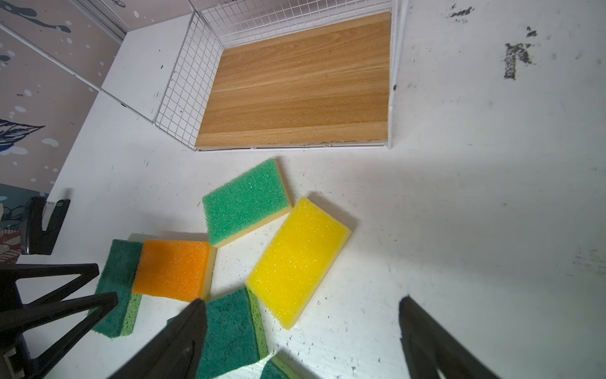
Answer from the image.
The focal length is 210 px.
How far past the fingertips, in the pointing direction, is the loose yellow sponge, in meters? About 0.11 meters
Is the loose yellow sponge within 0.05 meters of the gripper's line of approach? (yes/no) No
